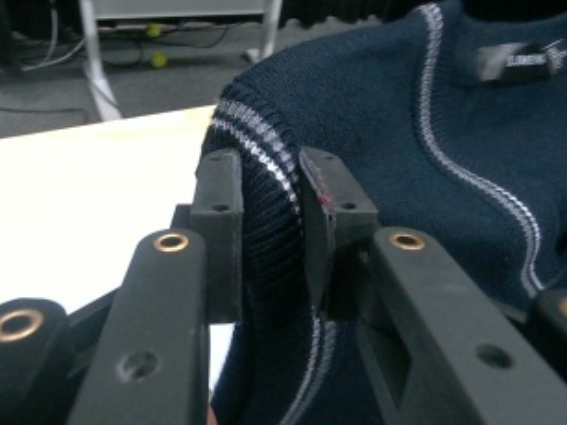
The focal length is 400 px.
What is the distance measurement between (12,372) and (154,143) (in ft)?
1.14

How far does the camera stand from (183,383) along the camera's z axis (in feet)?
0.16

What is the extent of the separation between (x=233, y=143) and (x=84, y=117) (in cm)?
147.1

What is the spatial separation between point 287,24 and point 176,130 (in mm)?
2099

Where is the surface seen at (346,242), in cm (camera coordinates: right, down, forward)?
(1.3, 0.7, 9.0)

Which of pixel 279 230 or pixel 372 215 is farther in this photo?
pixel 279 230

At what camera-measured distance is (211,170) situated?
0.343 feet

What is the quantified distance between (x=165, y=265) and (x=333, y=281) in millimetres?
39

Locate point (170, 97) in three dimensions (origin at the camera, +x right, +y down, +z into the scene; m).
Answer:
(-0.452, -0.462, 1.565)

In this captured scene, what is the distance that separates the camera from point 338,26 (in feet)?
7.82

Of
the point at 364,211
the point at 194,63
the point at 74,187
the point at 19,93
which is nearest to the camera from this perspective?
the point at 364,211

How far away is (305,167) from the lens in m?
0.11

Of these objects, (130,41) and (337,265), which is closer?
(337,265)

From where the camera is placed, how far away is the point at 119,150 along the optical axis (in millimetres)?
355

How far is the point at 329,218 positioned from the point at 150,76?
1742mm

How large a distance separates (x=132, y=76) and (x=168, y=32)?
1.407 feet

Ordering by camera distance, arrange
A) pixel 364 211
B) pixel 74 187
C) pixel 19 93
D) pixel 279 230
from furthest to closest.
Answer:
pixel 19 93 → pixel 74 187 → pixel 279 230 → pixel 364 211

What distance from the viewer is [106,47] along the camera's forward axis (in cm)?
171.5

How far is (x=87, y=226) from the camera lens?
276 mm

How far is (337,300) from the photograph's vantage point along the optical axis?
0.09 metres

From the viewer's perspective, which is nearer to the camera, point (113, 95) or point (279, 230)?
point (279, 230)

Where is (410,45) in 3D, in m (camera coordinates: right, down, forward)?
(0.055, -0.073, 0.179)

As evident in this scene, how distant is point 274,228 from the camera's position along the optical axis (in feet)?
0.36
